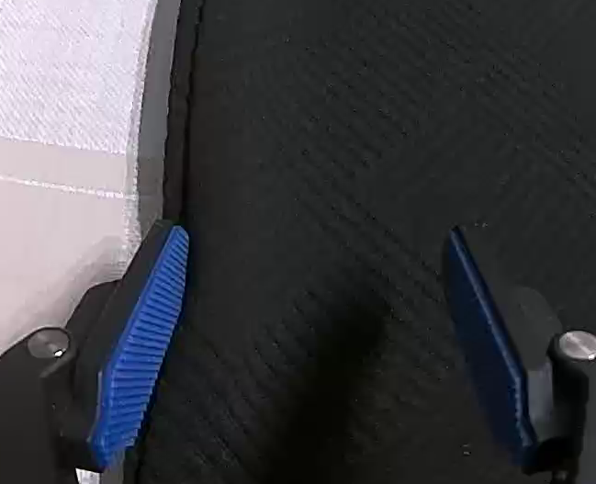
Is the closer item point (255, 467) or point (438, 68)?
point (255, 467)

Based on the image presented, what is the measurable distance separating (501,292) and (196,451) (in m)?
0.074

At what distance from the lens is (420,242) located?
15.0cm

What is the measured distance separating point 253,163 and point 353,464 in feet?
0.262

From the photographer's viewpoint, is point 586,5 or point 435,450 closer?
point 435,450

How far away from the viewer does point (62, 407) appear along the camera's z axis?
74 mm

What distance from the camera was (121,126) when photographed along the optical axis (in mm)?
176

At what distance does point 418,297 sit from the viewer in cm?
14.2

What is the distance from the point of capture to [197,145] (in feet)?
0.479

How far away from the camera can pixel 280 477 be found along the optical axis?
123mm

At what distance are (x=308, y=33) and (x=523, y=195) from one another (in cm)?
8.4

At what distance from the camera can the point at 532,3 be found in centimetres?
19.0

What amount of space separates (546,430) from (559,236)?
4.10 inches

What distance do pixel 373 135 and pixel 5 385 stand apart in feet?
0.396

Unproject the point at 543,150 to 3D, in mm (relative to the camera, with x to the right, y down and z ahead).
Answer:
(78, -26, 169)

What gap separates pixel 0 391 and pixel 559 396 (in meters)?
0.077

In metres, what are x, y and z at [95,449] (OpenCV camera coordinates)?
(-0.026, 0.029, 0.070)

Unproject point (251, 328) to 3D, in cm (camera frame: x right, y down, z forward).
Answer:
(-1.1, 2.1, 13.3)

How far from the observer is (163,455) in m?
0.120

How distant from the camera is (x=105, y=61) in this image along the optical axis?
183mm

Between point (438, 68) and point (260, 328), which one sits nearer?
point (260, 328)
